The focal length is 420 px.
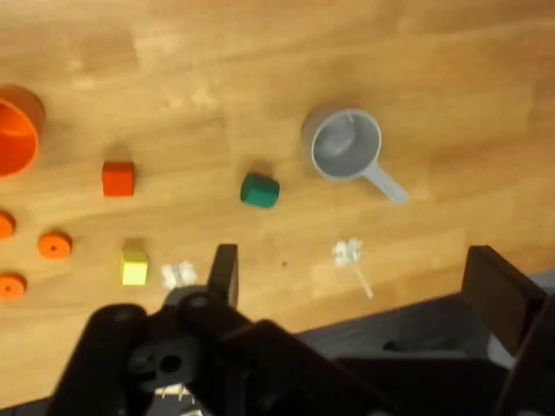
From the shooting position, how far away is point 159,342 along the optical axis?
10.9cm

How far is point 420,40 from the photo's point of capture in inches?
20.10

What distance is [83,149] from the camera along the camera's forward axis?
473mm

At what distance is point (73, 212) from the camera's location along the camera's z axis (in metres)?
0.507

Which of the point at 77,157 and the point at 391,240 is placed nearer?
the point at 77,157

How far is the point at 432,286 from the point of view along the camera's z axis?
2.397 feet

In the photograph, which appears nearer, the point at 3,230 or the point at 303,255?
the point at 3,230

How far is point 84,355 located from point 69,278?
0.516m

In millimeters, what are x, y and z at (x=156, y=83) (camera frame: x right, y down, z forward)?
(-131, -135, 459)

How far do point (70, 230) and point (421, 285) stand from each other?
0.549 m

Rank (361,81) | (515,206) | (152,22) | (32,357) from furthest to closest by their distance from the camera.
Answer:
(515,206)
(32,357)
(361,81)
(152,22)

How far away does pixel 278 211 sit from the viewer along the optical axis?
0.580 meters

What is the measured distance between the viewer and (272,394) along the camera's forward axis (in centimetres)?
8.2

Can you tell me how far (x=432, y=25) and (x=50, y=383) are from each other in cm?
71.9

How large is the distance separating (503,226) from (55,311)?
0.694 m

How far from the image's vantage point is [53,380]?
24.75 inches

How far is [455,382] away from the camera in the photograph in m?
0.088

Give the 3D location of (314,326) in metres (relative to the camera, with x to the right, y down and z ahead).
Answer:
(0.062, 0.199, 0.708)

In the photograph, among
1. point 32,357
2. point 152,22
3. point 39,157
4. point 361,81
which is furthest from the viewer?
point 32,357

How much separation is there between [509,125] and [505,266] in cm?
54.8

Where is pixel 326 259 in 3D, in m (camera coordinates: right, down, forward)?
(0.074, 0.077, 0.642)

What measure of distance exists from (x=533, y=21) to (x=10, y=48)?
1.956 feet

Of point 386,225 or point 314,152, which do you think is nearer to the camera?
point 314,152
